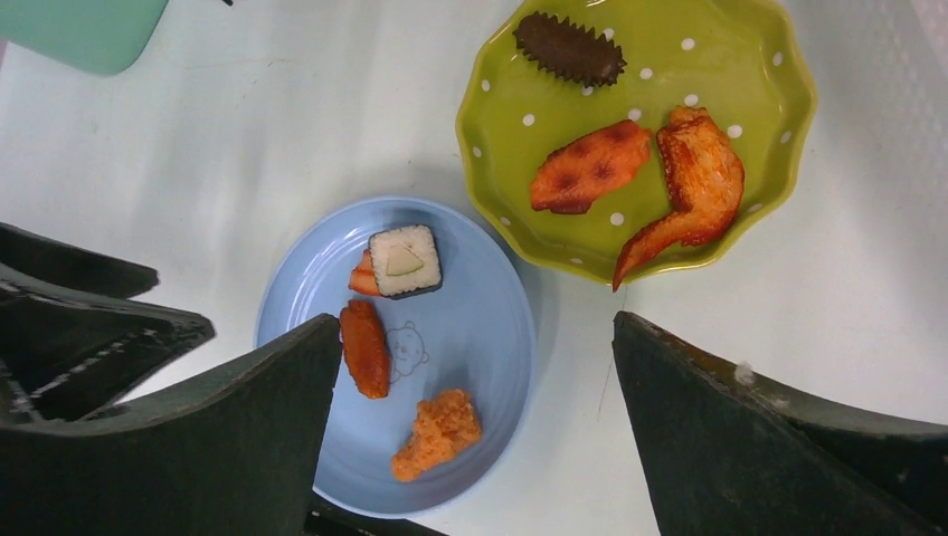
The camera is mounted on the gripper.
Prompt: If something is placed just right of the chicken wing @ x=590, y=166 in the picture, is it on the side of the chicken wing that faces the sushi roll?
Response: no

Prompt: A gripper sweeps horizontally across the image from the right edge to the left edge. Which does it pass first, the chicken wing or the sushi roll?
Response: the chicken wing

